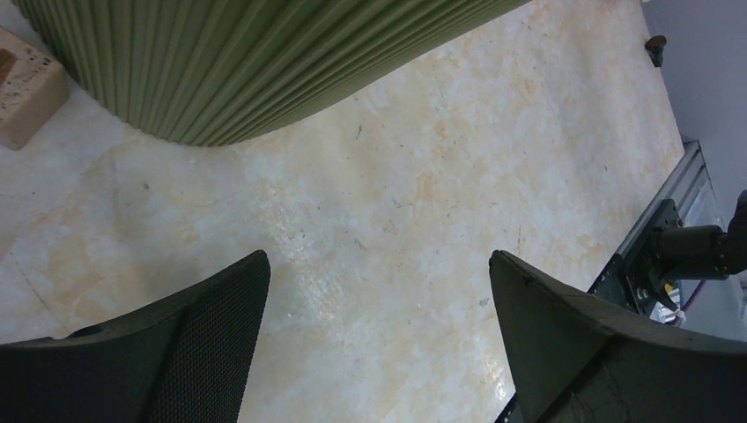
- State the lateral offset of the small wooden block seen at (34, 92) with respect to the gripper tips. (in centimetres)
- It's 11.5 cm to the left.
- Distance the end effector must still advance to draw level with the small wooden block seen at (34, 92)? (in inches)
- About 1.2 in along the axis.
